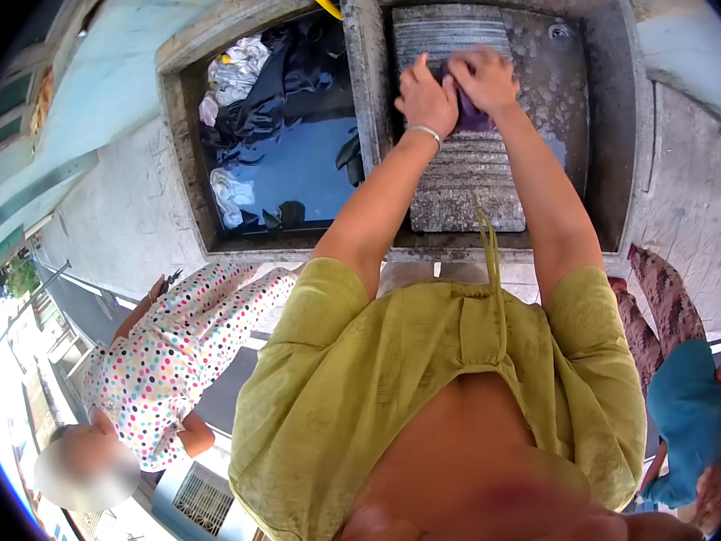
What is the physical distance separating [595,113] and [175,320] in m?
1.299

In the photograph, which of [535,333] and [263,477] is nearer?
[263,477]

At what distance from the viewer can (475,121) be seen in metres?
0.341

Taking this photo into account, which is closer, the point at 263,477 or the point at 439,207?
the point at 263,477

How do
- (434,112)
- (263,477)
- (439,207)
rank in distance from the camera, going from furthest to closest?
(439,207) > (434,112) > (263,477)

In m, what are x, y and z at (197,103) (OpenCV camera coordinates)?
(-0.418, -0.416, 0.510)

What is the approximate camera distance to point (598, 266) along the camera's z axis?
0.694 ft

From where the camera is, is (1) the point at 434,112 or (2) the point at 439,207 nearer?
(1) the point at 434,112

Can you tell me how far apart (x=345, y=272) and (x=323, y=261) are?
0.087 feet

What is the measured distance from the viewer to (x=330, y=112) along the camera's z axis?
47.6 centimetres

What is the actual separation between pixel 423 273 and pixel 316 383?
1.884 feet

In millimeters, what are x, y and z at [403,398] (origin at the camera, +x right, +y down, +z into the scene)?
(31, 94, 186)

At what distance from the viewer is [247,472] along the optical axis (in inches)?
5.62

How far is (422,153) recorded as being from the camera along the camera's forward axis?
33.6cm

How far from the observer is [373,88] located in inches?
14.21

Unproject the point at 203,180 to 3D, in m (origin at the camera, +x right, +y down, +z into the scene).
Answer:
(-0.411, -0.232, 0.611)

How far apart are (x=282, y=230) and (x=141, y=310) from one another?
73.7 centimetres

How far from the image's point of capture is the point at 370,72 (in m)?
0.345

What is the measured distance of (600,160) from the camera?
1.243ft

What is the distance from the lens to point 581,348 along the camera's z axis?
7.05 inches

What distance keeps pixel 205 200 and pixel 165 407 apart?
0.623 metres

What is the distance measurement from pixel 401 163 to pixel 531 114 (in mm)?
371

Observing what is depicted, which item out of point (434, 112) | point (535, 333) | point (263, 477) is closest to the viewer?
point (263, 477)
